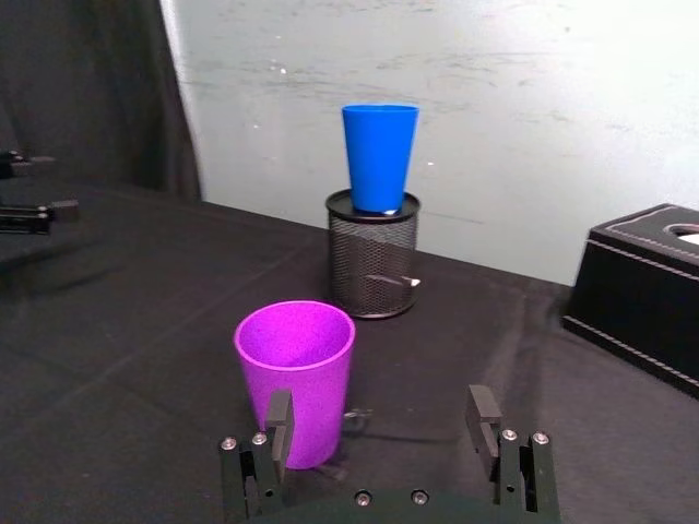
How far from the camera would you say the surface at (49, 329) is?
36.7cm
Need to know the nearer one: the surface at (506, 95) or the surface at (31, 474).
the surface at (31, 474)
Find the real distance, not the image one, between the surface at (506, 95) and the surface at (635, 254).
42.3cm
